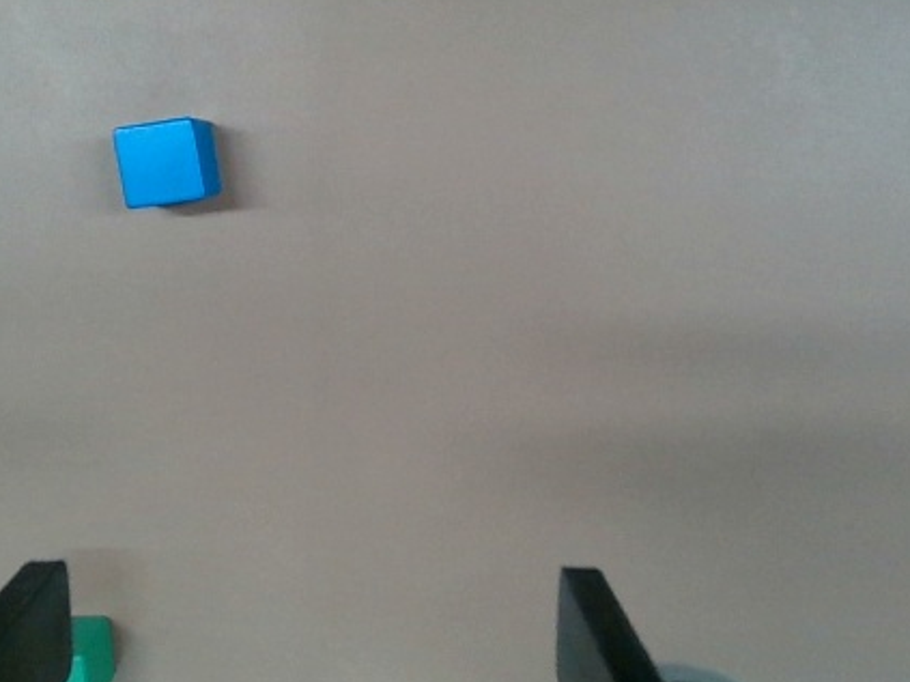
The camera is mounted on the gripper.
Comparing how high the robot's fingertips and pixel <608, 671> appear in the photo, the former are higher.
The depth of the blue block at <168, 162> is 20 in.
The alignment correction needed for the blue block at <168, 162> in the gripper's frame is 4 in to the left and 4 in up.
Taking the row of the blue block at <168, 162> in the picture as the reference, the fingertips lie below it.
